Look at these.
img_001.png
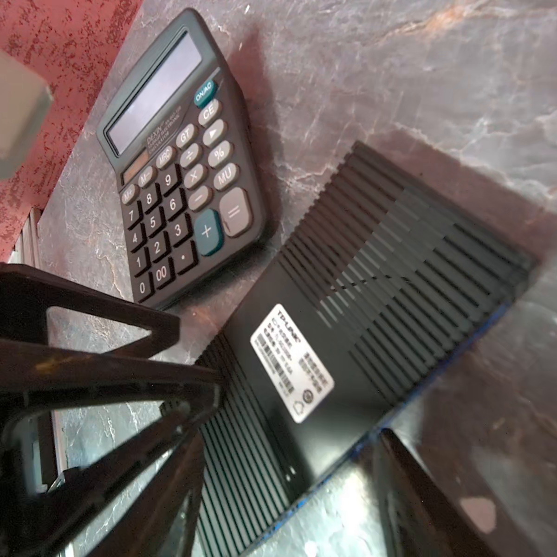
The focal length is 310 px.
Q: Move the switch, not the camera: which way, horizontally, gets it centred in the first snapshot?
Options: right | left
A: left
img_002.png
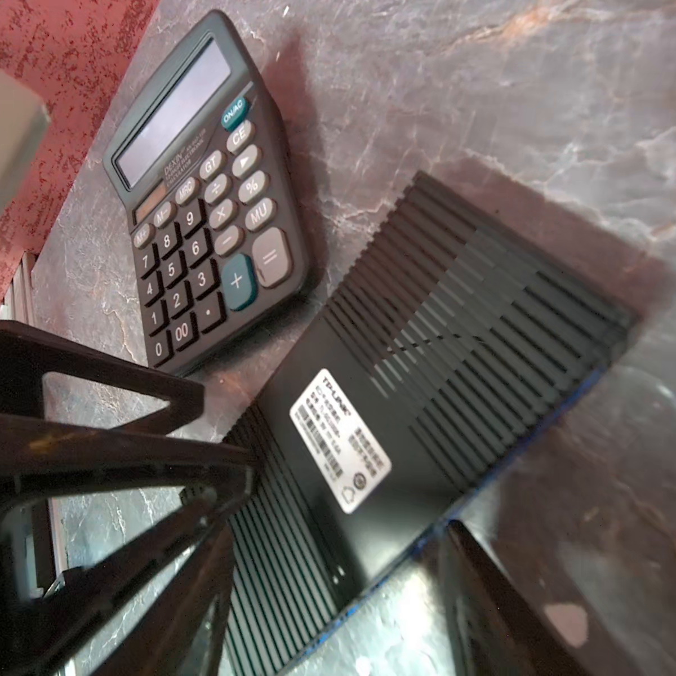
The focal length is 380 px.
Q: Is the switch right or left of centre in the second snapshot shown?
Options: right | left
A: right
